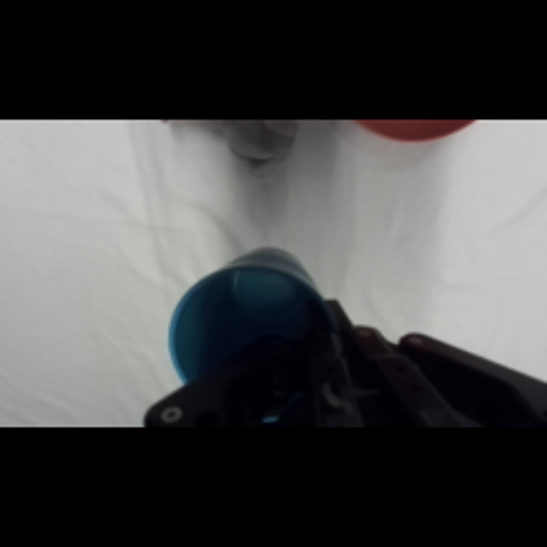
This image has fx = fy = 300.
the spot at (167, 279) camera distance: 37.3 centimetres
the spot at (79, 269) camera range: 36.7 centimetres
distance from camera to the spot at (211, 228): 35.0 centimetres
the spot at (201, 260) depth from viewpoint: 36.5 centimetres
real distance the spot at (211, 228) to the spot at (167, 279): 8.9 centimetres
